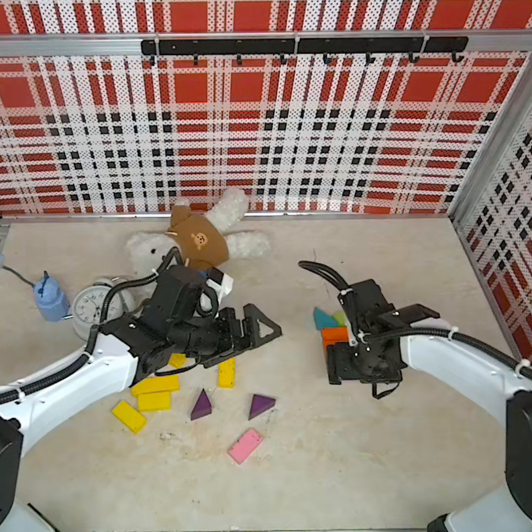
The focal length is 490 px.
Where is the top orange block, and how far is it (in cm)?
(328, 333), 101.4 cm
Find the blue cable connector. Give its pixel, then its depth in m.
(49, 297), 0.986 m
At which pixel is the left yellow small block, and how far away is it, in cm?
(130, 416), 90.6 cm
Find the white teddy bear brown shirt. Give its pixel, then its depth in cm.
(210, 240), 108.2 cm
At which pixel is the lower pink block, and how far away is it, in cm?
(249, 441), 87.2 cm
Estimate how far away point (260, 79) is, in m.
1.00
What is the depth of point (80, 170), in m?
1.18
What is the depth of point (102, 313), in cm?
69.0
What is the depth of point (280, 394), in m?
0.93
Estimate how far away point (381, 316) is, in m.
0.67
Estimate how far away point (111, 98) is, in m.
1.03
